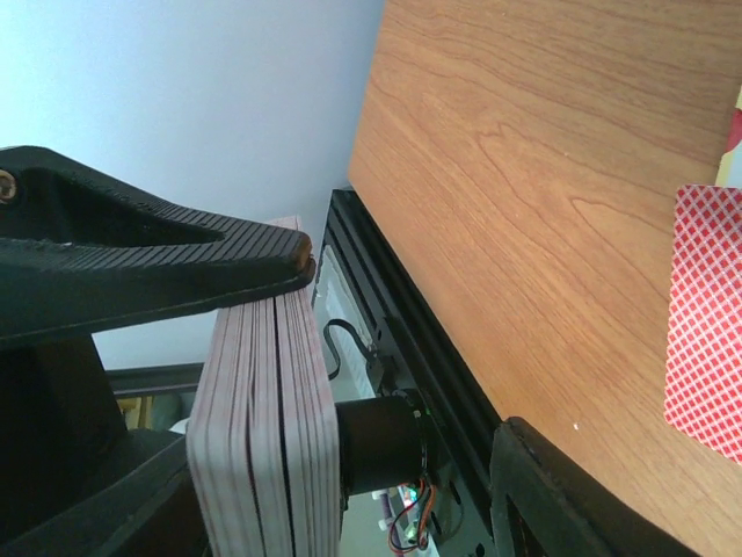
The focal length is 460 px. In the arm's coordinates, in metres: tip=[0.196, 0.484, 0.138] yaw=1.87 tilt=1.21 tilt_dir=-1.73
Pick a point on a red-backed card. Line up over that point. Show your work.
Red-backed card: at (704, 337)
Spot straight below the gripper: (728, 386)
Offset right in the picture ≈ -0.006 m
Offset up in the picture ≈ 0.015 m
Picture right, in the arm's axes = (cos(yaw), sin(yaw)) = (cos(1.87), sin(1.87)) = (-0.295, 0.956)
Picture up, in the arm's axes = (-sin(yaw), cos(yaw)) = (-0.956, -0.295)
Move = offset right × picture right + offset up × picture up = -0.006 × (-0.295, 0.956) + 0.015 × (-0.956, -0.295) = (-0.013, -0.010) m
Goal = tip + move = (0.196, 0.484) + (-0.013, -0.010) = (0.183, 0.474) m
Length of the move = √((-0.013)² + (-0.010)²) = 0.016 m
Lined up before moving (within 0.02 m)? 0.016 < 0.02, so yes
